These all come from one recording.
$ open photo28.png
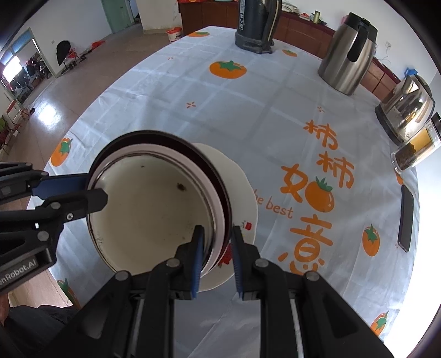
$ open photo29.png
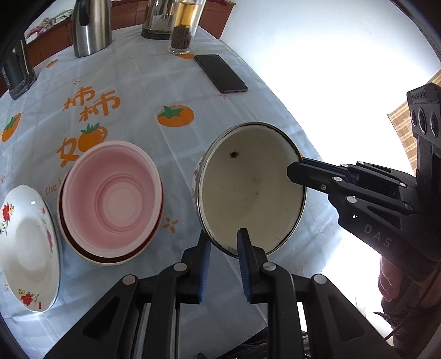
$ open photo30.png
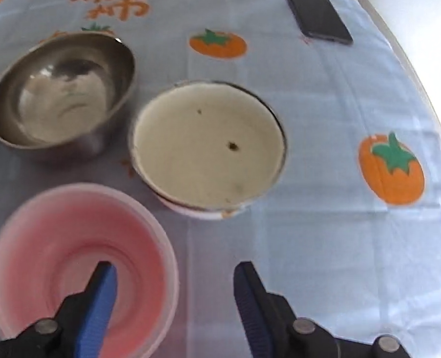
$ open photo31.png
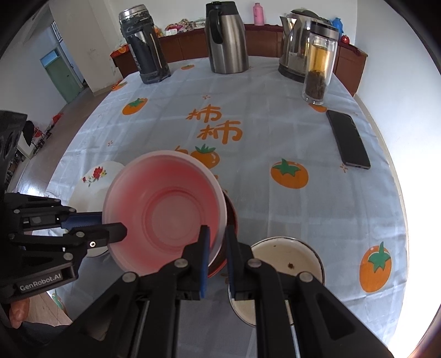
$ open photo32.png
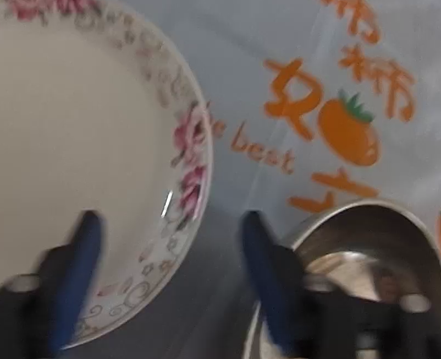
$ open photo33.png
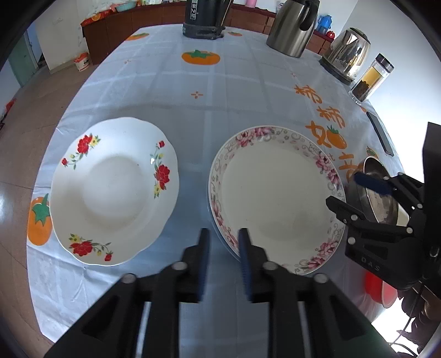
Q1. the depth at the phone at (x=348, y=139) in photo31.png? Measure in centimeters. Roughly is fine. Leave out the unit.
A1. 26

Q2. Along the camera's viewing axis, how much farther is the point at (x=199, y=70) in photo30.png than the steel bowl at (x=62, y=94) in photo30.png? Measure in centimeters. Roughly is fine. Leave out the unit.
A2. 6

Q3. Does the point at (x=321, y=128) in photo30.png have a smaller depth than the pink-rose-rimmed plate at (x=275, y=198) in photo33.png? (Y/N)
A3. N

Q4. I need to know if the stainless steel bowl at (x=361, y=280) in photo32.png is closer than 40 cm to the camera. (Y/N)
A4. Y

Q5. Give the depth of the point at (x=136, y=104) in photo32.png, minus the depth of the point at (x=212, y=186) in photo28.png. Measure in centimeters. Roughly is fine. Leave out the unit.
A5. 5

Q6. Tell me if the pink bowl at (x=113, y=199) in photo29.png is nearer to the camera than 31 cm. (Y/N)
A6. Y

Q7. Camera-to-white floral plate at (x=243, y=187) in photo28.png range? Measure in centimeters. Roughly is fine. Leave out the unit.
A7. 19

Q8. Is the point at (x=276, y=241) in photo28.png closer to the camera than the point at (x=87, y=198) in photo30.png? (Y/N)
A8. N

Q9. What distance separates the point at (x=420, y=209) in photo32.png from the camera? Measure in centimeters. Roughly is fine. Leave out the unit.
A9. 24

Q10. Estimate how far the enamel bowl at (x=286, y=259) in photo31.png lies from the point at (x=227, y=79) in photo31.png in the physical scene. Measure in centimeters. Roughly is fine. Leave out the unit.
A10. 49

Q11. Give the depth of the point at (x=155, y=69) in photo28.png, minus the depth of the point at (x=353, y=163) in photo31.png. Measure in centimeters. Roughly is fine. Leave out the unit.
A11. 11

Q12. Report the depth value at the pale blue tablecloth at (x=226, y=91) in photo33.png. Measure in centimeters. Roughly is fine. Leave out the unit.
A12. 26

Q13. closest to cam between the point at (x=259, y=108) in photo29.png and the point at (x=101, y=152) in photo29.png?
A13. point at (x=101, y=152) in photo29.png

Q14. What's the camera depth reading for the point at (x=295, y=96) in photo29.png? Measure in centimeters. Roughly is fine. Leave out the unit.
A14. 111

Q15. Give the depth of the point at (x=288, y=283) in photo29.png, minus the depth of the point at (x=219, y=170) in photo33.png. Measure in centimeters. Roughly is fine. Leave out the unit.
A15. -11

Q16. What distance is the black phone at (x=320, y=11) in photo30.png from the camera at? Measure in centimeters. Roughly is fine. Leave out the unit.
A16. 37

